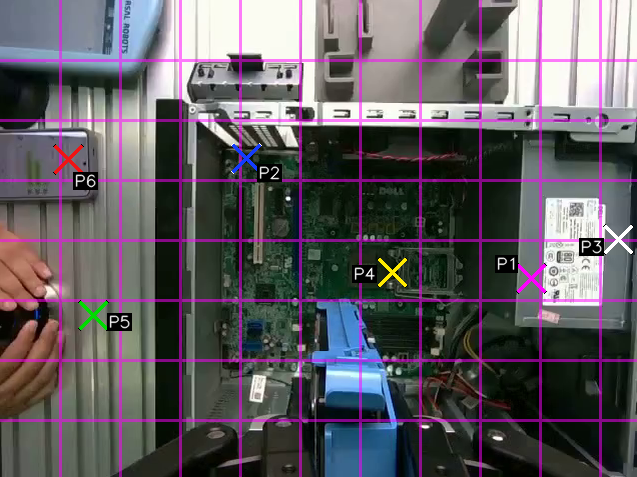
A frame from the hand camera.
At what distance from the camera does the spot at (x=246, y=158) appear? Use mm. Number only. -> 424
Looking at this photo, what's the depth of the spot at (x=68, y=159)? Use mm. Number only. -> 436
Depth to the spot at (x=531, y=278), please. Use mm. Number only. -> 282
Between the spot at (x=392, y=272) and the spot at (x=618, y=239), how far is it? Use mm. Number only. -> 200
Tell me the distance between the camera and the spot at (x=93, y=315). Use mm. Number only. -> 458
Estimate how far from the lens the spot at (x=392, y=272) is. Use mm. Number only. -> 422
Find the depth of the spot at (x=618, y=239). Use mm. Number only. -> 279
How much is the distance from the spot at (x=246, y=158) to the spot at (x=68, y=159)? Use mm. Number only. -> 202
